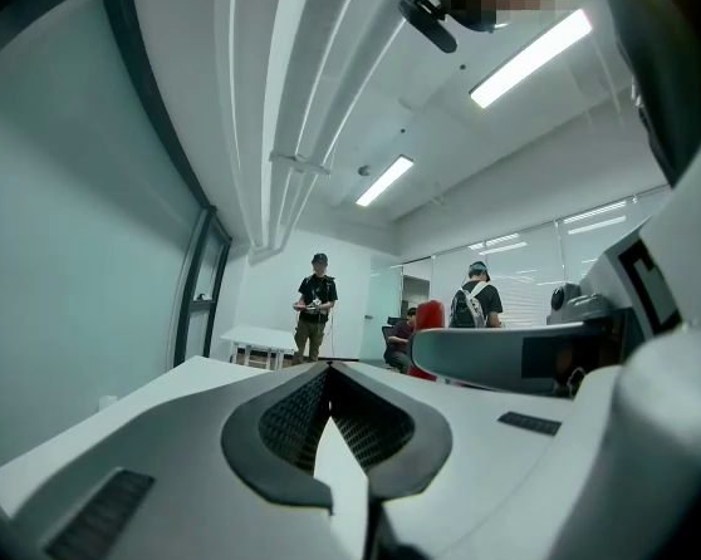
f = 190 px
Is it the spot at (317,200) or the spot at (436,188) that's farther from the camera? the spot at (317,200)
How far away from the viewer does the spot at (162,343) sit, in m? 0.98 m
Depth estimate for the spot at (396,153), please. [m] 2.49 m
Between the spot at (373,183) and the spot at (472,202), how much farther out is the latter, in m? 0.40 m
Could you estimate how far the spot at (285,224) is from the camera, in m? 3.53 m
